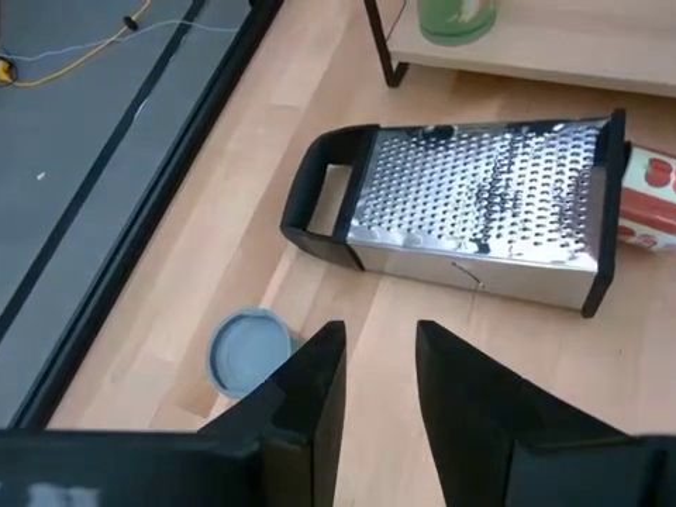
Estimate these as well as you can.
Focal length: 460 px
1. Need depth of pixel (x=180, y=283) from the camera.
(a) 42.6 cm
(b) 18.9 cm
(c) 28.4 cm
(a) 42.6 cm
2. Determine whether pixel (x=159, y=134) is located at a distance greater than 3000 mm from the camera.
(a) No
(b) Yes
(a) No
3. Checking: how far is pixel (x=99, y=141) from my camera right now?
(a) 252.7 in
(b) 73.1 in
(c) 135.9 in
(b) 73.1 in
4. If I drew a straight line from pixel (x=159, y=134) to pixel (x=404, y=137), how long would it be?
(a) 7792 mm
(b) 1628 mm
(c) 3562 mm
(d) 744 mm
(b) 1628 mm
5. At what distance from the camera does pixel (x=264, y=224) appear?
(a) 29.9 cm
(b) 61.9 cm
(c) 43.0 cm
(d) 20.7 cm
(c) 43.0 cm
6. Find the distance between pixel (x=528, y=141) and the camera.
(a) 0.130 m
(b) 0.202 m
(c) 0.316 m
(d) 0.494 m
(c) 0.316 m
